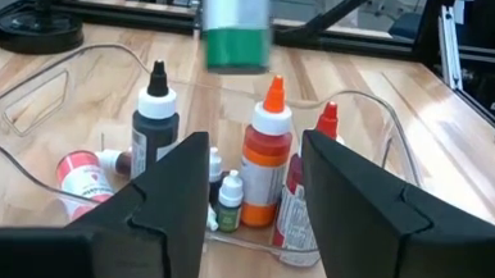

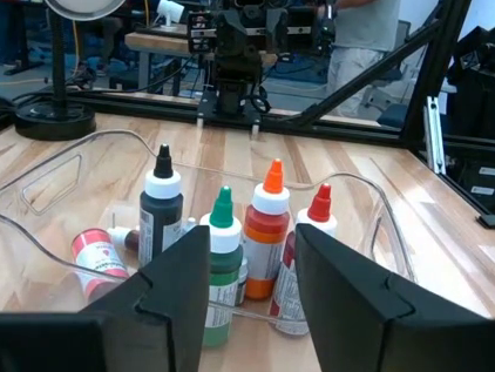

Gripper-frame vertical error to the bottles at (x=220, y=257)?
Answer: down by 77 millimeters
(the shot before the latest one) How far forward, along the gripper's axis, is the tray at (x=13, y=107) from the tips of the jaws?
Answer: 321 millimeters
